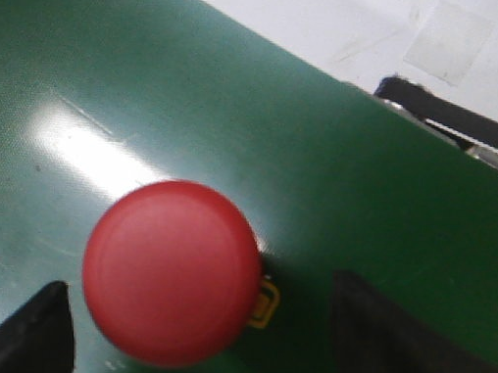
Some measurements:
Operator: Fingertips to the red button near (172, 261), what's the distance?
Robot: Roughly 0.021 metres.
